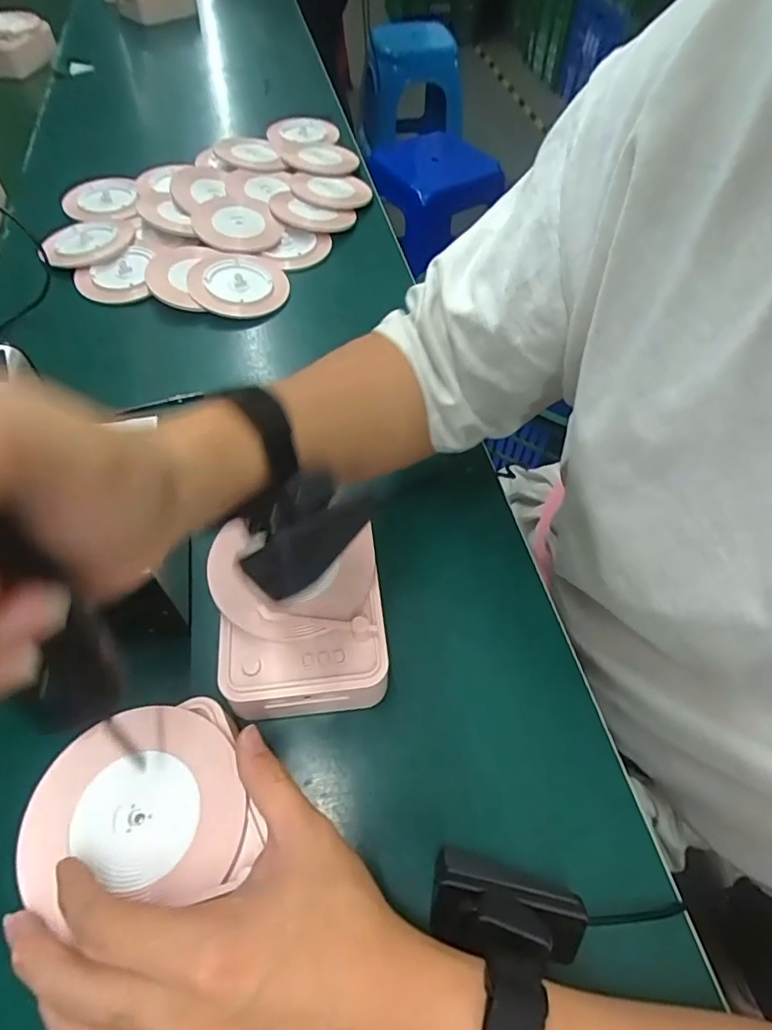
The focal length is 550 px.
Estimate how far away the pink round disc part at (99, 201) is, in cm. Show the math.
Edges: (61, 201), (137, 198)
Actual size ≈ 9.3 cm
Size in pixels = √((137 - 61)² + (201 - 198)²) = 76 px
Depth = focal length × actual size / size in pixels = 550 × 9.3 / 76 = 67.3 cm
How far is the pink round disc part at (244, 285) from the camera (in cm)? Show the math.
Edges: (187, 281), (290, 293)
Actual size ≈ 10.9 cm
Size in pixels = √((290 - 187)² + (293 - 281)²) = 104 px
Depth = focal length × actual size / size in pixels = 550 × 10.9 / 104 = 57.6 cm
